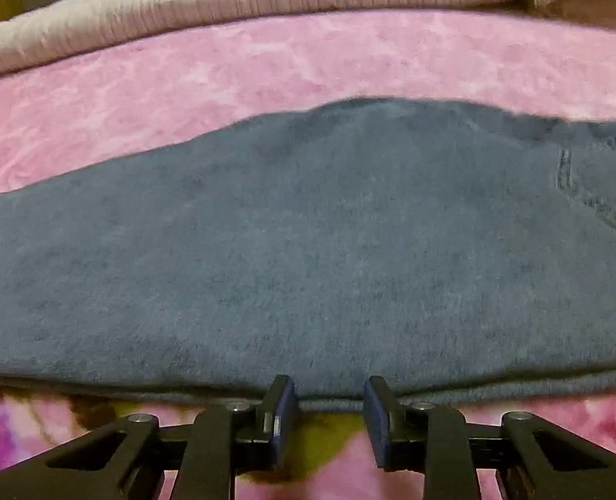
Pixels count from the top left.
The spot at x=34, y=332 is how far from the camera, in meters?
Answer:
0.20 meters.
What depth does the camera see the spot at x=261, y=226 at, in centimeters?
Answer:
24 centimeters.
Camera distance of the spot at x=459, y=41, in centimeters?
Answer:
56 centimeters.
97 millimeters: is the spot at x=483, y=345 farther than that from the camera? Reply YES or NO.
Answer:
YES.
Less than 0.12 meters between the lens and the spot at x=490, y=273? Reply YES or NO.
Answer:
NO.
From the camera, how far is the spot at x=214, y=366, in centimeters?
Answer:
17 centimeters.
